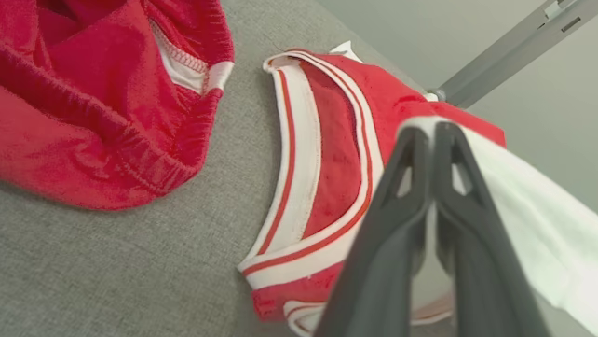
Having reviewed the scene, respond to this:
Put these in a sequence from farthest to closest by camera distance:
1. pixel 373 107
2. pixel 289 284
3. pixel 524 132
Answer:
pixel 524 132 → pixel 373 107 → pixel 289 284

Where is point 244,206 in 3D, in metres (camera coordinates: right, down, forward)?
(-0.027, 0.020, 0.260)

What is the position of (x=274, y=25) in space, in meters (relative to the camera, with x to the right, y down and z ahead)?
(-0.019, -0.112, 0.361)

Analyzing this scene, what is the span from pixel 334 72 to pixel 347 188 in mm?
86

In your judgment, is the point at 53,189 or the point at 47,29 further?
the point at 47,29

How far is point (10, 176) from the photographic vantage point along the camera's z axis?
0.20 metres

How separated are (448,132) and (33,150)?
169 millimetres

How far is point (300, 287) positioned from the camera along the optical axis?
0.732 ft

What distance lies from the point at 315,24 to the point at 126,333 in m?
0.29

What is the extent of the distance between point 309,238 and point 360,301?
178 millimetres

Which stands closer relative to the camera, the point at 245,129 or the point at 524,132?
the point at 245,129

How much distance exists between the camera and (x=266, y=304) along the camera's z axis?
9.09 inches

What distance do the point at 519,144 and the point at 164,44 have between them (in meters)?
0.75

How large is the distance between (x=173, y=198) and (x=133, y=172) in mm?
29

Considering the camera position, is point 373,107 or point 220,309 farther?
point 373,107

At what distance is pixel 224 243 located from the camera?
9.62 inches

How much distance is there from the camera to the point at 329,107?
0.29 meters

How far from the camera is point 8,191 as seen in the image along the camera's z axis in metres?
0.21

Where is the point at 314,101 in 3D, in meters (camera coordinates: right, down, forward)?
(0.010, -0.043, 0.296)

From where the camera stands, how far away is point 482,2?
2.140 ft

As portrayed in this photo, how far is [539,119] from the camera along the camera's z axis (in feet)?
2.53

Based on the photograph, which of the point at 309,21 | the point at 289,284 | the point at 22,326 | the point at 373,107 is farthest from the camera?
the point at 309,21

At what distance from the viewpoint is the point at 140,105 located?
9.17 inches
